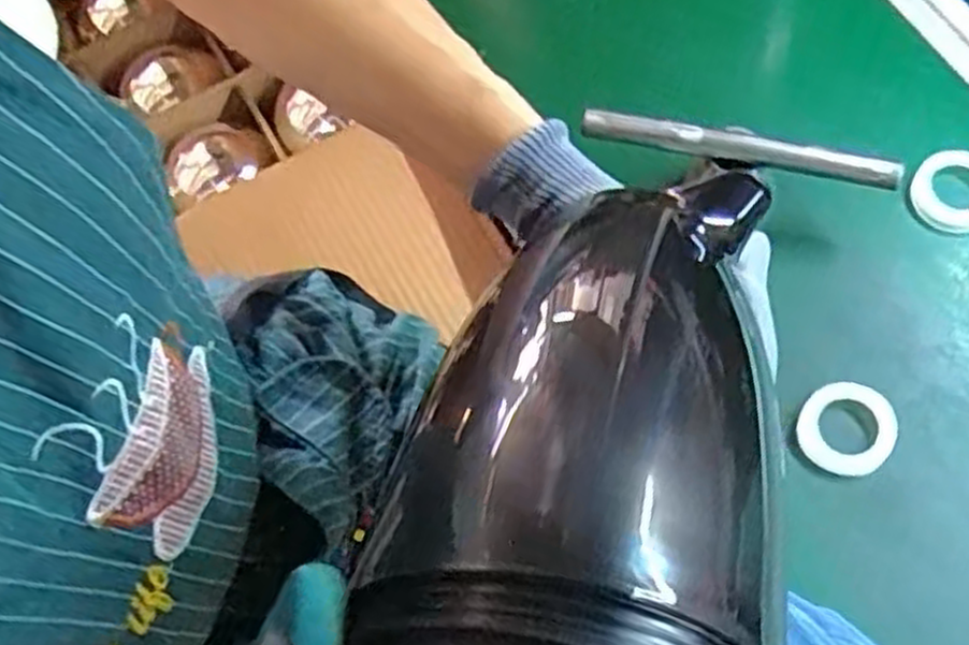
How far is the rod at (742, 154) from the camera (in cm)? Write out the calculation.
Edge pixels: (580, 122), (902, 175)
Physical size ≈ 20.6 cm
Size in pixels = √((902 - 580)² + (175 - 122)²) = 326 px
Focal length ≈ 860 px
Depth = focal length · physical size / size in pixels = 860 · 20.6 / 326 = 54.3 cm
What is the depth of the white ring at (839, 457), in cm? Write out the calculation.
Edge pixels: (793, 429), (898, 429)
Physical size ≈ 6.6 cm
Size in pixels = 898 - 793 = 105 px
Depth = focal length · physical size / size in pixels = 860 · 6.6 / 105 = 54.1 cm
